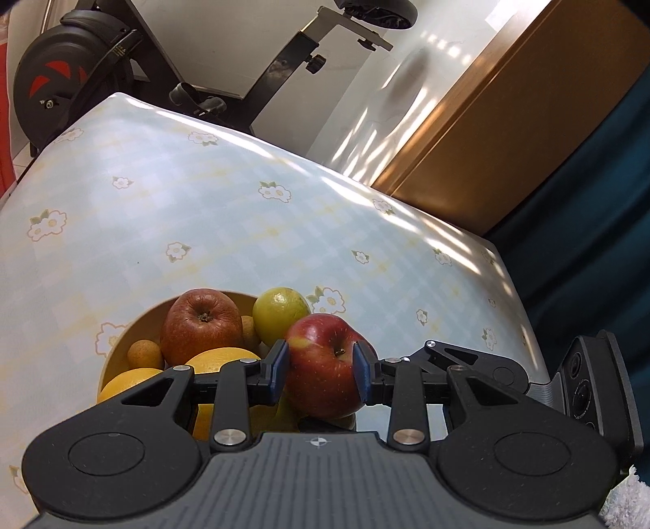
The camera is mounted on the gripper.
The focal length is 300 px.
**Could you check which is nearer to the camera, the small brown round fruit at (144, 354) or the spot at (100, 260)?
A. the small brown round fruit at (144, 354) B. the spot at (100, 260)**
A

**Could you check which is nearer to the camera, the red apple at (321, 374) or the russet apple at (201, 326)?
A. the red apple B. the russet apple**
A

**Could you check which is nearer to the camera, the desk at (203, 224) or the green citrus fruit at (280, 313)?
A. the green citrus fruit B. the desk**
A

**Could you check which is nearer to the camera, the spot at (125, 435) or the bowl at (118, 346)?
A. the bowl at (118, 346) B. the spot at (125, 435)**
B

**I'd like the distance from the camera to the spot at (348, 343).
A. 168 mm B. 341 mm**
A

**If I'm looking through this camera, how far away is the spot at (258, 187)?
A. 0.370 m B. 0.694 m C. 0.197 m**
A

